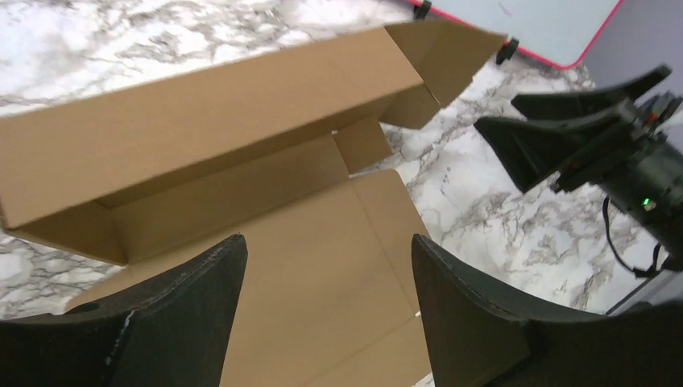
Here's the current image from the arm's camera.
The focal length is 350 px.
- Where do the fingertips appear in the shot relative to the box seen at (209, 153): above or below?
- Below.
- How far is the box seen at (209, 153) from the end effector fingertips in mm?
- Approximately 100mm.
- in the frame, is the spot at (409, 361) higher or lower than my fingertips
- Lower.
